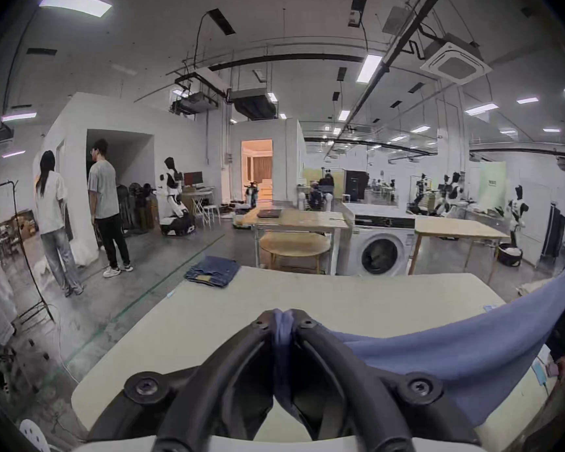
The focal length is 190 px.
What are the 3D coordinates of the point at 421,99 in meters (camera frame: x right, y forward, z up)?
(5.946, 5.265, 5.466)

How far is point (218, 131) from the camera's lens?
528.6 cm

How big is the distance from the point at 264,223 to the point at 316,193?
1.482 metres

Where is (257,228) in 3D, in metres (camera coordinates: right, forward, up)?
(-0.252, 1.825, -0.029)

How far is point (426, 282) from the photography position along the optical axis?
88.4cm

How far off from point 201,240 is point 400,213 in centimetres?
309.3

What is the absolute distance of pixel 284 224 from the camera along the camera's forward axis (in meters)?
1.535

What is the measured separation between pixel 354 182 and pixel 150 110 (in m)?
7.510

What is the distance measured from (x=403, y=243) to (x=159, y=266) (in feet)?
9.492

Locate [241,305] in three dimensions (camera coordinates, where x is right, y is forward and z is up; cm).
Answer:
(-18.0, 76.3, -35.1)

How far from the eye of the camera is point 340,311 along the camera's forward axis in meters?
0.733

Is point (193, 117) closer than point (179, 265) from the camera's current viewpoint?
No

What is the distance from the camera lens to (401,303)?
2.437 ft

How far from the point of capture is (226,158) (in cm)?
581.3

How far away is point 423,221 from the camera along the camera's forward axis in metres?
1.646

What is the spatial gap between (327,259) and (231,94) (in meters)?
5.020

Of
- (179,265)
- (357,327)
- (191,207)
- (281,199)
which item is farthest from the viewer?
(281,199)

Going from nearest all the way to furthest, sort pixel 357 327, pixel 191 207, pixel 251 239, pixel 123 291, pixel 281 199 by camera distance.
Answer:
pixel 357 327, pixel 123 291, pixel 251 239, pixel 191 207, pixel 281 199

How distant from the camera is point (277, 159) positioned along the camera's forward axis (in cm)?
602.3

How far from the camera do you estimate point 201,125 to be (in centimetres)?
522.3

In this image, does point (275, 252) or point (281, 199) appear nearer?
point (275, 252)

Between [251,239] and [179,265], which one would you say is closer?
[179,265]

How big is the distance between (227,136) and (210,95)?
155.1cm
